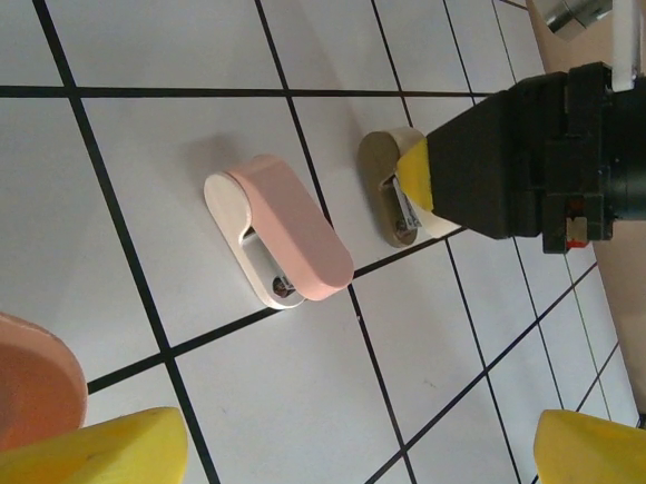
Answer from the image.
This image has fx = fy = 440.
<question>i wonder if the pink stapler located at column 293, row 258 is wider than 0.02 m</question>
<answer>yes</answer>
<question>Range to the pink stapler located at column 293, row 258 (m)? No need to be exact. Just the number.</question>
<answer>0.17</answer>
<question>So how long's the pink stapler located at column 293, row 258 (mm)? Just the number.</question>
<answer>60</answer>
